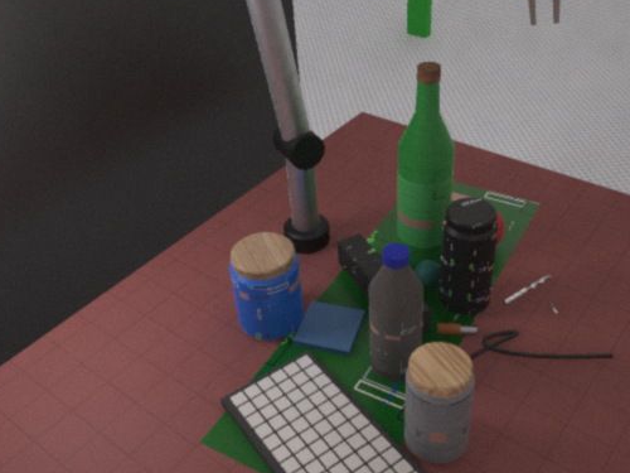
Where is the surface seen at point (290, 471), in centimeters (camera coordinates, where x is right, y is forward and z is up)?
(-2.7, 76.5, -25.4)

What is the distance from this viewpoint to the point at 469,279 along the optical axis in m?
0.91

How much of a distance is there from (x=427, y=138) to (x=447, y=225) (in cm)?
11.7

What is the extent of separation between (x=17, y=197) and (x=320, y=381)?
0.55 m

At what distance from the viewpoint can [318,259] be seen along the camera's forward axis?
106.8cm

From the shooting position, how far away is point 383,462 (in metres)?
0.77

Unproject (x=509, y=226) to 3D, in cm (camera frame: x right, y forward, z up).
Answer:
(30.4, 109.9, 1.6)

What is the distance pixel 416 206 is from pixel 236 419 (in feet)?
1.22

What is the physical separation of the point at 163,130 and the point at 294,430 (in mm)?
651

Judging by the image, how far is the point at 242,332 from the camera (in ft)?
3.14

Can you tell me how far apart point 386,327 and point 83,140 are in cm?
60.5

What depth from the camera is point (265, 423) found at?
2.680ft

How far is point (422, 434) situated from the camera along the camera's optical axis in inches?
29.58

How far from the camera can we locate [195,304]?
3.305 feet

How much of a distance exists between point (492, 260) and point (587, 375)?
18.0 cm

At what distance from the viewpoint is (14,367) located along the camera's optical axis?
3.068 ft

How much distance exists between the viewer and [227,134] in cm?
138.7

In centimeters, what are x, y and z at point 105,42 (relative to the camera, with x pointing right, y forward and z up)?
(-32.6, 109.3, 30.1)
